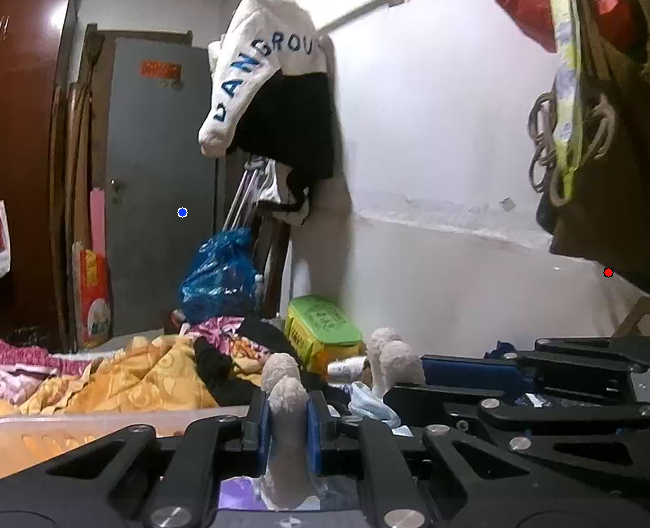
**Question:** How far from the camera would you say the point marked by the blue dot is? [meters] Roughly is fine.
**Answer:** ~2.4 m

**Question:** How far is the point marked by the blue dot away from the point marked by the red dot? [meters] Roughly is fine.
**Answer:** ~2.4 m

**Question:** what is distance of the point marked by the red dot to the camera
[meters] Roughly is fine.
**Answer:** ~0.6 m

